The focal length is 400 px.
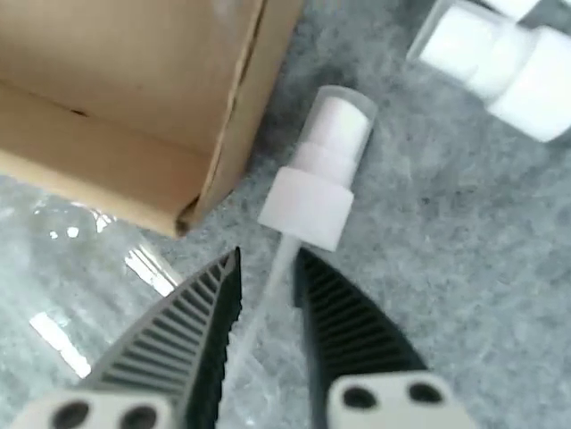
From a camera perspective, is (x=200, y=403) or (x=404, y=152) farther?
(x=404, y=152)

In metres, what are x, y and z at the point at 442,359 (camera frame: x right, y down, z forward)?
(0.051, 0.046, 0.132)

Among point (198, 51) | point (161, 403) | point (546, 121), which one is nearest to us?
point (161, 403)

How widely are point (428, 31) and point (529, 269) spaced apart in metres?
0.08

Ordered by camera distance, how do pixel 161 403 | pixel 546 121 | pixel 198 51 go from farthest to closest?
pixel 198 51
pixel 546 121
pixel 161 403

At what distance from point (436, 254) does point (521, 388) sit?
5.4 centimetres

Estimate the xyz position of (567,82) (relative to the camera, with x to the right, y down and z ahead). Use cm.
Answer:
(6.5, -3.1, 9.2)

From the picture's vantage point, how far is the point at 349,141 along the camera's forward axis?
11.2cm

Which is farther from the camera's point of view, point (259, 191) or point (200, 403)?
point (259, 191)

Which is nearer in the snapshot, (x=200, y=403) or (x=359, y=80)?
(x=200, y=403)

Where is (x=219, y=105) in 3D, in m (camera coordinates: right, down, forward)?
(-0.020, -0.035, 0.126)

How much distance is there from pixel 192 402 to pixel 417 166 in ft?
0.28

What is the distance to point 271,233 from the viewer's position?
0.13 m

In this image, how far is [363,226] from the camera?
12.4 cm

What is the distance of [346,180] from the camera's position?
114 millimetres

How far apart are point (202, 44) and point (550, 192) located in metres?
0.11

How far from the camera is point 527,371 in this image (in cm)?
13.0

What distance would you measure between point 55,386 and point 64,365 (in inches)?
0.43

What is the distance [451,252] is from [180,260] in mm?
87

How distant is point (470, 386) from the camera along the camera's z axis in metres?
0.13

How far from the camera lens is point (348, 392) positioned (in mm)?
80

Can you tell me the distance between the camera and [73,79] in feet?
0.43

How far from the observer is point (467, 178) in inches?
4.62
